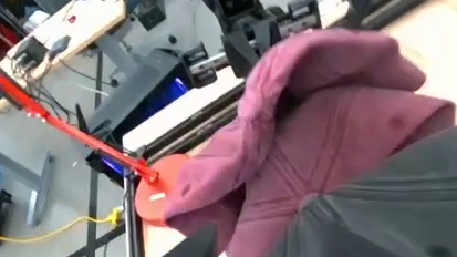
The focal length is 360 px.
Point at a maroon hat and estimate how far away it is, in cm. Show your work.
Pixel: (331, 112)
Edge pixels: (171, 226), (401, 57)
Size in pixels = √((401 - 171)² + (226 - 57)²) = 285 px
True size ≈ 17.4 cm
Distance from the camera = focal length × true size / size in pixels = 360 × 17.4 / 285 = 22.0 cm
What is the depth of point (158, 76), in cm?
131.6
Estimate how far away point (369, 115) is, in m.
0.211
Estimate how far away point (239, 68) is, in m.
0.445
